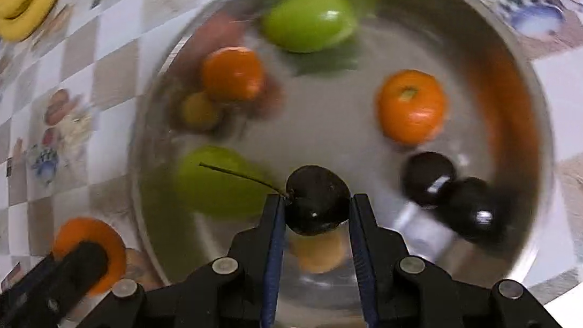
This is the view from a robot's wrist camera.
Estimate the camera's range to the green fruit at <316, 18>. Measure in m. 0.180 m.
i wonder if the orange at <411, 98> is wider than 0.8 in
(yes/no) Yes.
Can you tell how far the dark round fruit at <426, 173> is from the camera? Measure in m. 0.148 m.
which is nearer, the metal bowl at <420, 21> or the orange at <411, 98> The orange.
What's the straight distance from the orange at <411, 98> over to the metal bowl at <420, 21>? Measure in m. 0.061 m.
